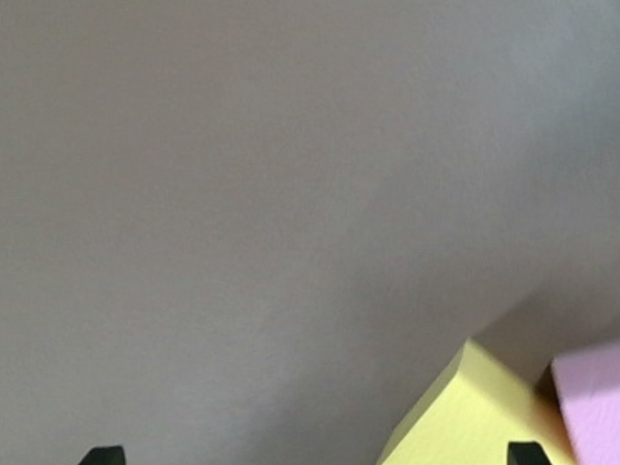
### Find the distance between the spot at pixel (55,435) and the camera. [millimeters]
376 millimeters

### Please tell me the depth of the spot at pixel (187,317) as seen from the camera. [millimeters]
346 millimeters

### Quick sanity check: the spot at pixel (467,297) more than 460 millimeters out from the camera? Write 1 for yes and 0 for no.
0

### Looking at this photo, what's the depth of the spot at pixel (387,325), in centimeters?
31.4 centimeters

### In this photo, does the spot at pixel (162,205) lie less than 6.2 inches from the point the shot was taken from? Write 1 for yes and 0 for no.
0

